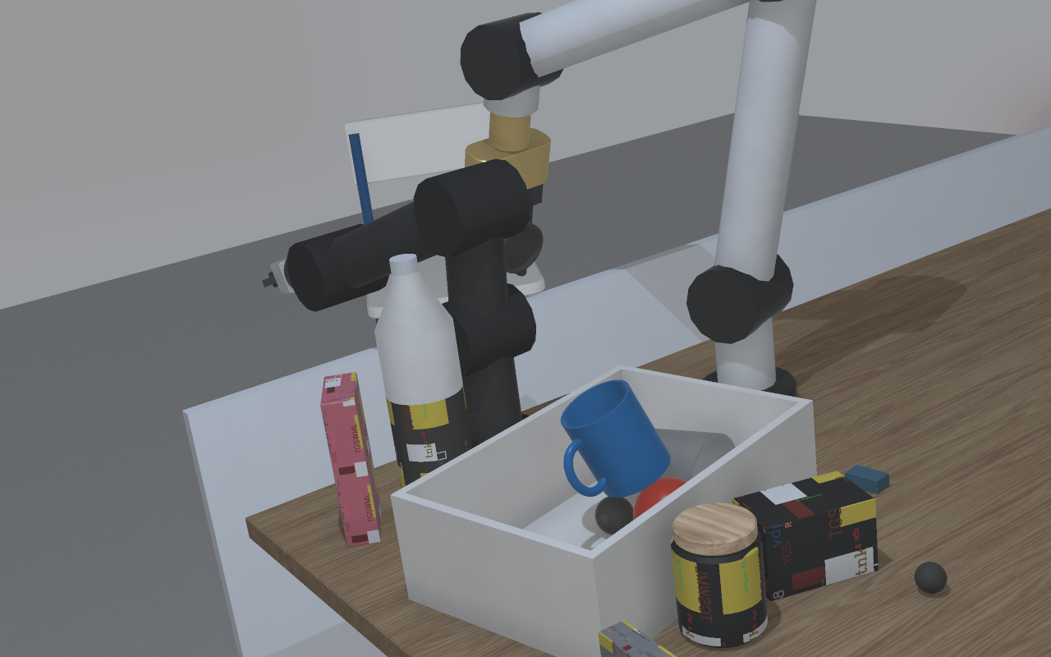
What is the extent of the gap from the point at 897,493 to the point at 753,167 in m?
0.412

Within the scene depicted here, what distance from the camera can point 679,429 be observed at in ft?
4.874

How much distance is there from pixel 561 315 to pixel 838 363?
0.407 m

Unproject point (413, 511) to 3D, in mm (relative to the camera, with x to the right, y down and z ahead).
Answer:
(-111, 180, 1253)

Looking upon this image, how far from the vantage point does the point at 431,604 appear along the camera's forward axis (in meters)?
1.285

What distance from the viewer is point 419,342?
54.03 inches

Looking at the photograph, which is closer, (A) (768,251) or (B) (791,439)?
(B) (791,439)

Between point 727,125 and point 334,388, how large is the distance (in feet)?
19.337

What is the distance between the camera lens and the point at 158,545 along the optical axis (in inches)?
119.62

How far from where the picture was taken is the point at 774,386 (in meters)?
1.625

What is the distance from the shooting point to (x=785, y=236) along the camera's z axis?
2117mm

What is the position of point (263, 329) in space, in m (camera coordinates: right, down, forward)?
(-0.938, 0.004, 4.555)

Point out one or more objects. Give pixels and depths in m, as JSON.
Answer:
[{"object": "jar", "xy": [718, 575], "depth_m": 1.126}, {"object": "ball", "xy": [613, 514], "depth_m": 1.353}]

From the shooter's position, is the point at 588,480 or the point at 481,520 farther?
the point at 588,480

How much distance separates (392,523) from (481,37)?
0.618 m

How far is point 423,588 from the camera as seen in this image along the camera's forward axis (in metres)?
1.285

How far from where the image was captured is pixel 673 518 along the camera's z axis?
1.187 metres
